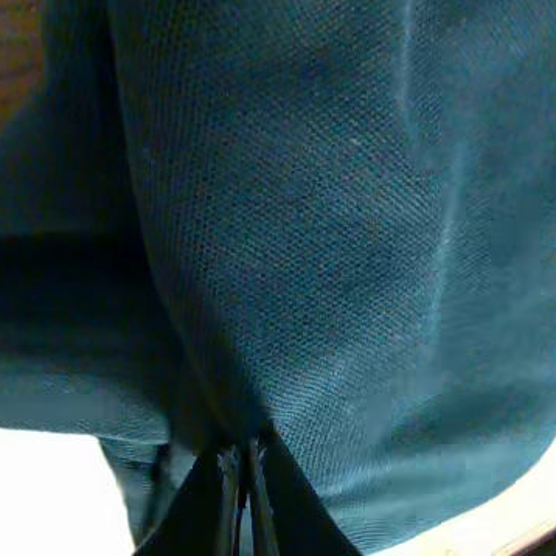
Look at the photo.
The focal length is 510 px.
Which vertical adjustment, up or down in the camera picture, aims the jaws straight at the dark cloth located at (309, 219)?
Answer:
up
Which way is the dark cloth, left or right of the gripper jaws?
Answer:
right
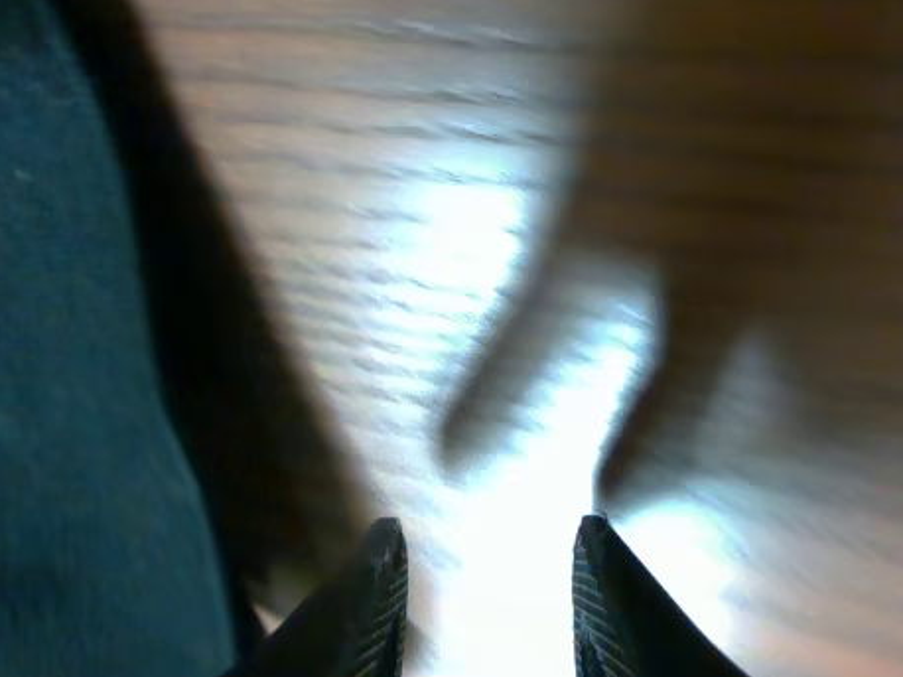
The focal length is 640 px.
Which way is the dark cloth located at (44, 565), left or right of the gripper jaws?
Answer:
left
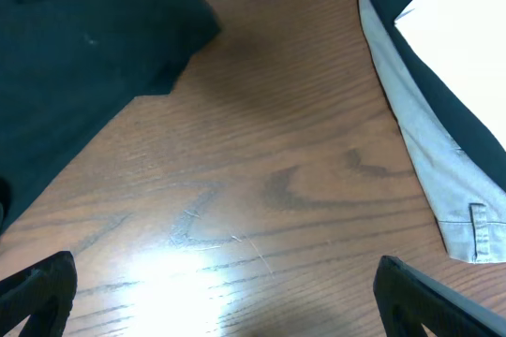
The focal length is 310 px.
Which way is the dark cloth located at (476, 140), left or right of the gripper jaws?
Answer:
right
